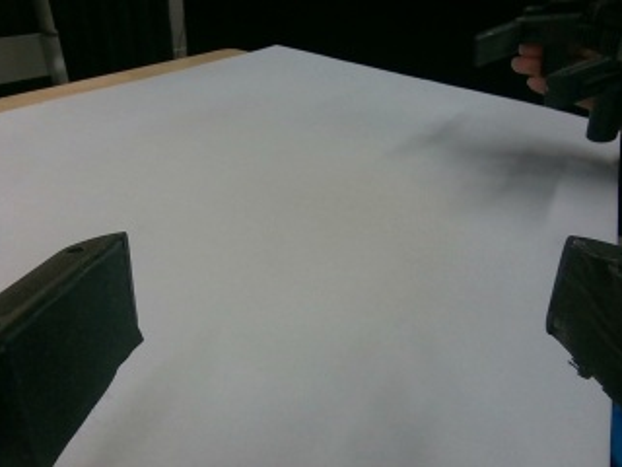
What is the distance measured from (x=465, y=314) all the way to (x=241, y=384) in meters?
0.126

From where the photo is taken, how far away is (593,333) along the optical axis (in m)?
0.078

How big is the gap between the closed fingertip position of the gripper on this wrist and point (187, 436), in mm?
101

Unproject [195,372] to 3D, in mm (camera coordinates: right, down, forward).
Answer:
(-51, 61, 184)

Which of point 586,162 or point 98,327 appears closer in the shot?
point 98,327

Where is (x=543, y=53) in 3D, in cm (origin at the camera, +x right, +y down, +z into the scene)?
(19.6, -15.2, 35.9)

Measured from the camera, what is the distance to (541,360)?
0.689 feet

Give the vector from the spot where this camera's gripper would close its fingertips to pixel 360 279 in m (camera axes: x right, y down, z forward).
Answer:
(0.022, 0.019, 0.132)

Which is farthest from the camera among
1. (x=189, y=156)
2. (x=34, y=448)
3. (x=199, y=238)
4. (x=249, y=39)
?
(x=249, y=39)

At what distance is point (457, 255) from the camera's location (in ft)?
0.897

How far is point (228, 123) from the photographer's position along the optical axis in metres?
0.411

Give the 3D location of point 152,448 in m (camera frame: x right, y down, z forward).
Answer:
(-0.060, 0.081, 0.156)

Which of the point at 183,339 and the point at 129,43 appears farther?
the point at 129,43

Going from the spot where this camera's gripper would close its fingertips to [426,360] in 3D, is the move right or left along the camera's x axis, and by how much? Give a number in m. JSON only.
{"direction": "right", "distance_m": 0.048}

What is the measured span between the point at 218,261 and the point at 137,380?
8.5cm

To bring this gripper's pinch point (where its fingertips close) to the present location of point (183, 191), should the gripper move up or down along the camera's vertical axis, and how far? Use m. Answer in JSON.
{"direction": "up", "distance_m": 0.038}

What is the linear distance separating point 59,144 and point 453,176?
33.2 cm

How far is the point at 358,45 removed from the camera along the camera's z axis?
0.962 m

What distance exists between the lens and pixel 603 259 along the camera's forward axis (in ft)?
0.251

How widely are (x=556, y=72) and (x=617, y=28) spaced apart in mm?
72

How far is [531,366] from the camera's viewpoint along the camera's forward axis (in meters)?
0.207

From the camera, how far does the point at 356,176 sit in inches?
13.74

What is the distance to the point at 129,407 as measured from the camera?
16.8cm

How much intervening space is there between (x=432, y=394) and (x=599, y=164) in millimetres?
344

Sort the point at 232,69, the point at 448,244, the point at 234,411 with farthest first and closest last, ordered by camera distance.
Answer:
the point at 232,69 → the point at 448,244 → the point at 234,411

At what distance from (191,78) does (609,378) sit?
526 millimetres
